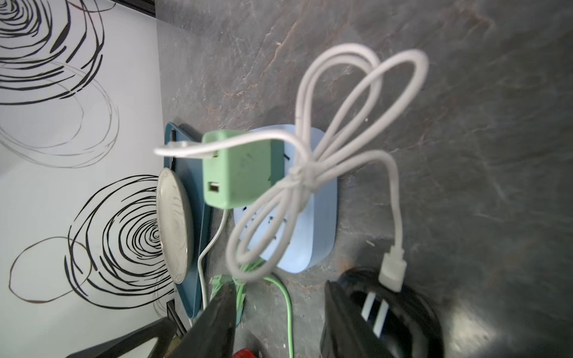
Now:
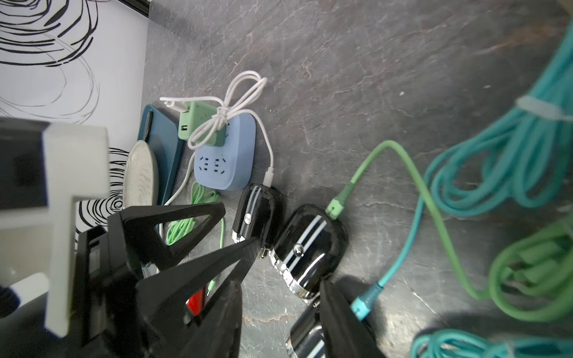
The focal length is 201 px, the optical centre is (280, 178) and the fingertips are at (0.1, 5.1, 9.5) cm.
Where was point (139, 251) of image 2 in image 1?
out of view
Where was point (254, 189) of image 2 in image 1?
[369, 300]
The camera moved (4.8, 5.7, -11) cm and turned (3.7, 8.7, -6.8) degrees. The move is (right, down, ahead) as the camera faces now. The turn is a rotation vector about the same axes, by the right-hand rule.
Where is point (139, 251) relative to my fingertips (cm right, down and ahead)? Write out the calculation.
Same point in image 1: out of view, so can't triangulate
Depth by eye ≈ 16.2 cm
Right of the camera ≈ -11.4 cm
Down from the camera ≈ 5.5 cm
Offset = (right, down, depth) − fingertips = (-11.4, 5.5, 16.2) − (0.1, 5.1, 9.5) = (-11.5, 0.4, 6.7) cm
Is that point where the fingertips would close? no
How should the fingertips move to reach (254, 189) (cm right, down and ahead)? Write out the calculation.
Same point in image 1: (369, 300)
Lens distortion: small
Without the rotation = (369, 300) rotated by (-3.7, -8.7, 6.8) degrees = (322, 320)
Disparity in y = 320 − 189 = 131 px
Pixels from centre = 320 − 178 = 142 px
Depth = (focal length × move down − pixels from centre × move ahead) / disparity = (201 × 5.7 − 142 × (-11)) / 131 = (1145.7 − (-1562)) / 131 = 2707.7 / 131 = 20.7 cm
Right of the camera = (x − centre x) × depth / focal length = (254 − 280) × 20.7 / 201 = -2.7 cm
Down from the camera = (y − centre y) × depth / focal length = (189 − 178) × 20.7 / 201 = 1.1 cm
Offset = (right, down, depth) − fingertips = (-2.7, 1.1, 20.7) − (0.1, 5.1, 9.5) = (-2.8, -4.0, 11.2) cm
Is that point where the fingertips would close? no
